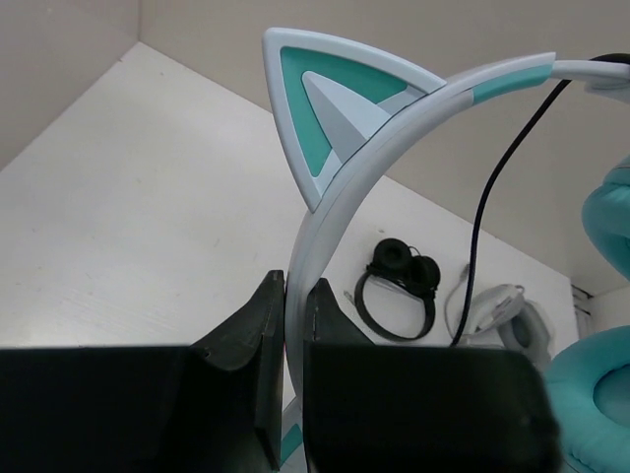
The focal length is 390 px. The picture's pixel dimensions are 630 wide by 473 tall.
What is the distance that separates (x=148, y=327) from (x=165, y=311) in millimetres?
30

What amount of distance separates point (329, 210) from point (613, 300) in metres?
1.079

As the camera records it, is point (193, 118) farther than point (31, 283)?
Yes

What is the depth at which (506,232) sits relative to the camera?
862mm

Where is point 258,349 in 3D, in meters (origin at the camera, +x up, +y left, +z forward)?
(-0.022, 0.012, 0.079)

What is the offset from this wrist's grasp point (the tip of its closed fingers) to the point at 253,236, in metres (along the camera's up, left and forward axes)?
(0.022, 0.095, 0.485)

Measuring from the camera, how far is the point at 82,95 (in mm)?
624

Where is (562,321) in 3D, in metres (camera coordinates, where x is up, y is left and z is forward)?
(-0.181, -0.551, 0.852)

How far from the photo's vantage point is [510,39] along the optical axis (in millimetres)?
554

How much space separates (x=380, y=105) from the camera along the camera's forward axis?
0.111 metres

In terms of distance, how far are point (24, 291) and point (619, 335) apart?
576 mm

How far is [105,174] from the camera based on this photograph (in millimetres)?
579

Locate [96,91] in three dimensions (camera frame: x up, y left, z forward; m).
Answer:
(0.249, 0.365, 0.640)

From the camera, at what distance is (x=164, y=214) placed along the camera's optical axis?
58.9 centimetres

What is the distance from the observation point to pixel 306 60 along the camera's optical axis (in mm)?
109

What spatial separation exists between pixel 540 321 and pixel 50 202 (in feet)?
2.647

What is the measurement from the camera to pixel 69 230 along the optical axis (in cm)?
52.1

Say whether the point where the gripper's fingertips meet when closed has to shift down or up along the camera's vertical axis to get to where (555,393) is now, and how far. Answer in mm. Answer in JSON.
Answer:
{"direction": "down", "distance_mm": 48}

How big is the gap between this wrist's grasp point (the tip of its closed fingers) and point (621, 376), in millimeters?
138

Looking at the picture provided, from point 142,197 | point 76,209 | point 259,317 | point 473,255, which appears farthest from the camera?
point 473,255

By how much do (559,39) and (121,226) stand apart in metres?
0.673

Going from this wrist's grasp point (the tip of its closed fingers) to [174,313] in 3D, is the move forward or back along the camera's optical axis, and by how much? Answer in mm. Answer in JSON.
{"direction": "forward", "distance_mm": 379}

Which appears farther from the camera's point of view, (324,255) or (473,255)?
(473,255)

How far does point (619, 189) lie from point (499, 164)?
0.630 meters

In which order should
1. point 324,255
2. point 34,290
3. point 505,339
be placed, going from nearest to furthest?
point 324,255
point 34,290
point 505,339

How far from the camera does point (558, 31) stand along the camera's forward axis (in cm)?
52.8

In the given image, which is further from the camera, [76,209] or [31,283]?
[76,209]
